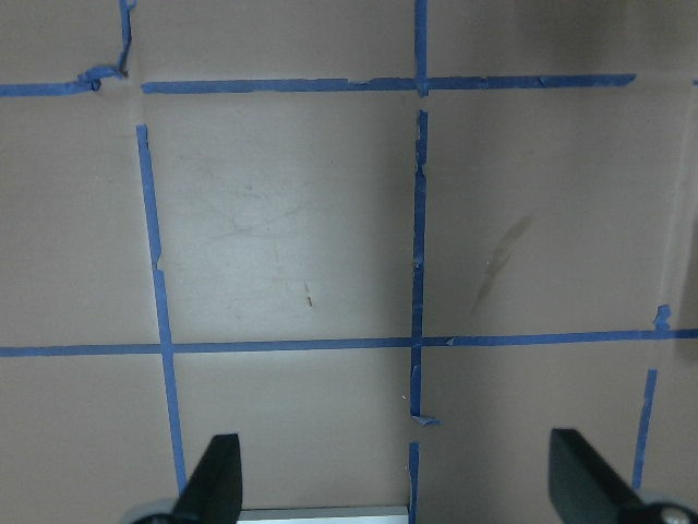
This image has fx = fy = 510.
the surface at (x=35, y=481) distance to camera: 52 cm.
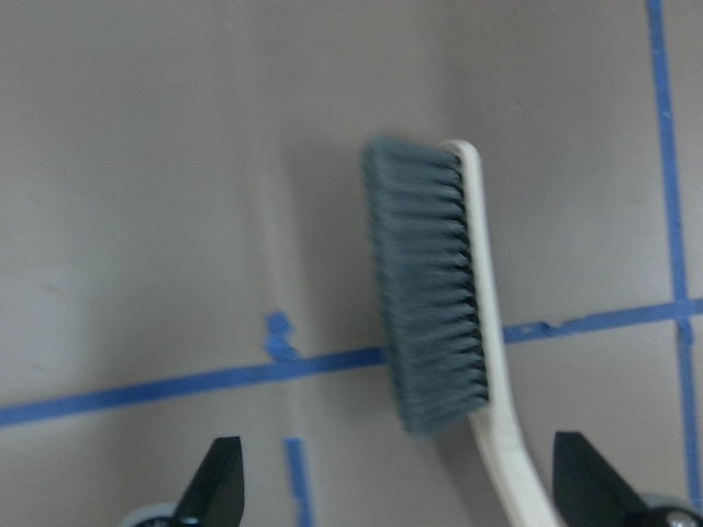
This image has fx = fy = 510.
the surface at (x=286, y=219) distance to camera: 26 cm.
